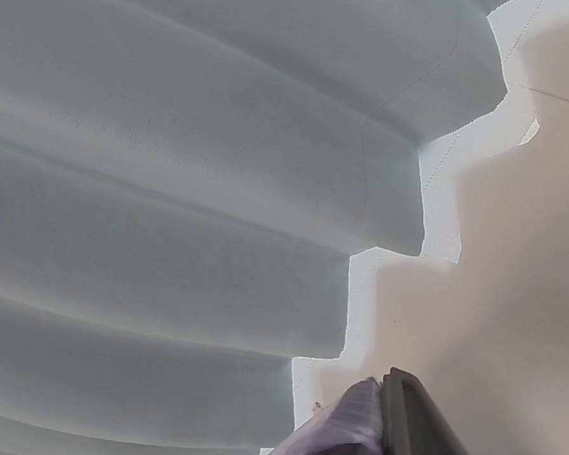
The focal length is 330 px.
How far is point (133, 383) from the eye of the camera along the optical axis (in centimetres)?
44.2

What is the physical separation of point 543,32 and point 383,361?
0.420 metres

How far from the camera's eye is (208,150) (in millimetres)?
255

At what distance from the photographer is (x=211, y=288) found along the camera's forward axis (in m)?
0.383

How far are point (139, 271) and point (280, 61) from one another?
0.254 m

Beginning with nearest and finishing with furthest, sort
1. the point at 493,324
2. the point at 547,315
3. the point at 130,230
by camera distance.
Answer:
the point at 547,315
the point at 493,324
the point at 130,230

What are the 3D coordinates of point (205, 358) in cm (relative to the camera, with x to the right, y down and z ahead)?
(-12.6, 19.4, 49.7)

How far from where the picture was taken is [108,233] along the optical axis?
1.143 ft

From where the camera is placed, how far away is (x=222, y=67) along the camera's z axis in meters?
0.274

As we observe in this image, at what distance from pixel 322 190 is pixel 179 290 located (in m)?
0.196

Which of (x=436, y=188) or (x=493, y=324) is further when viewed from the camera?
(x=436, y=188)

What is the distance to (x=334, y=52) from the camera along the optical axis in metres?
0.268

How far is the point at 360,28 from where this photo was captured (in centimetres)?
23.9

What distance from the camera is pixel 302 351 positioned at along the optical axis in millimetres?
425

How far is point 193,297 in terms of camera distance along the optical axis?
373 mm

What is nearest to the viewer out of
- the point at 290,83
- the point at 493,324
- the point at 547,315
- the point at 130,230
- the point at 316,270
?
the point at 547,315

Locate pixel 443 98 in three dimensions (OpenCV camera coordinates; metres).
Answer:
(0.153, -0.131, 0.288)

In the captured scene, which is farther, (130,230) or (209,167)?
(130,230)

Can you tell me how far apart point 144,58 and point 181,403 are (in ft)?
1.418

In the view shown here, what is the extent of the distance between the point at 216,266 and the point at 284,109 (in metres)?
0.194

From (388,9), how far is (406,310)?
304mm

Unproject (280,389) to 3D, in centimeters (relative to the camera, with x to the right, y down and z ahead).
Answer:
(-1.8, 26.3, 52.5)
